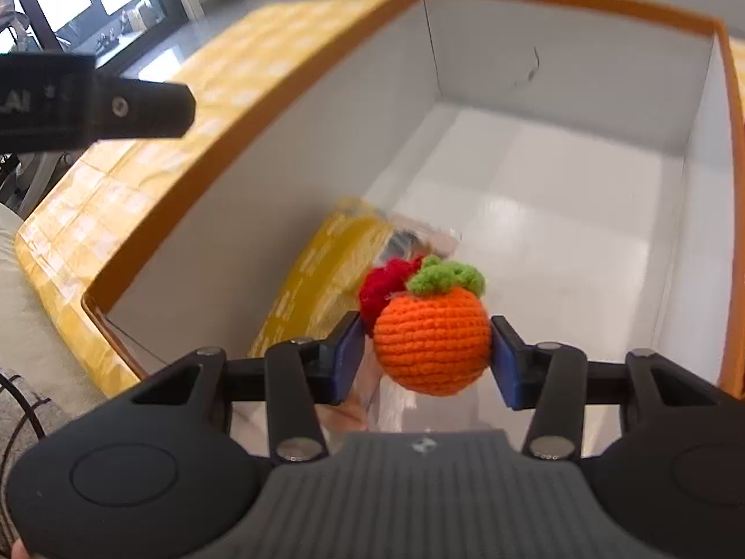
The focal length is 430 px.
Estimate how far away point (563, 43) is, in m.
0.26
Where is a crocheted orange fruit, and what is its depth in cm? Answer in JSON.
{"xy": [430, 340], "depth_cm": 11.0}
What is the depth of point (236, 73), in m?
0.48
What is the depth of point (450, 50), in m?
0.31
